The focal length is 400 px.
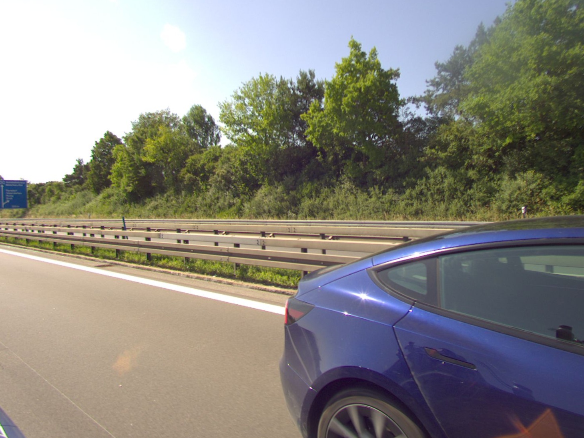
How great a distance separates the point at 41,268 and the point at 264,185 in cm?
2664

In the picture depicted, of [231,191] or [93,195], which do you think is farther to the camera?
[93,195]

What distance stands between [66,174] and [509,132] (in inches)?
3062

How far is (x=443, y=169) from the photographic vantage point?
24.8m

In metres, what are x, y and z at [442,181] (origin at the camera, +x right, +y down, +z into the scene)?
(9.37, -2.23, 24.45)

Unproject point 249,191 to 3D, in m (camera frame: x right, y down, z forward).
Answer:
(-4.13, -2.57, 38.92)

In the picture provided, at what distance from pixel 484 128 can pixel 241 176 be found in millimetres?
22360

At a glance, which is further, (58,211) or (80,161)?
(80,161)

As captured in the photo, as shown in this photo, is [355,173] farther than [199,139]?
No

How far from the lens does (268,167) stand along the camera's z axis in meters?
37.1

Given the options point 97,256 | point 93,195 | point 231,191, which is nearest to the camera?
point 97,256

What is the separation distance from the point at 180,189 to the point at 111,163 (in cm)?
2603

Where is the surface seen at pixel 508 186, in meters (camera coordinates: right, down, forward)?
(11.93, -1.75, 21.53)

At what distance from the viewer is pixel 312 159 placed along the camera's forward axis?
33.5 metres

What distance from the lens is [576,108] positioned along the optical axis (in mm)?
20181

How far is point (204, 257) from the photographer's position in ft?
29.3

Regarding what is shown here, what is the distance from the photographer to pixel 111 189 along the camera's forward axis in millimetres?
65326

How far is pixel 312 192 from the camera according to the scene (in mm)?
31586

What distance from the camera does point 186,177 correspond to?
43.3 meters

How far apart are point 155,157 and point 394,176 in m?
31.6

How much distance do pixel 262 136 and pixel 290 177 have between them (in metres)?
6.17

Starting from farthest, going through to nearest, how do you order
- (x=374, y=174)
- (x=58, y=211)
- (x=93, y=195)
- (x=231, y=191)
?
(x=58, y=211)
(x=93, y=195)
(x=231, y=191)
(x=374, y=174)

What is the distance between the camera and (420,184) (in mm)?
25622
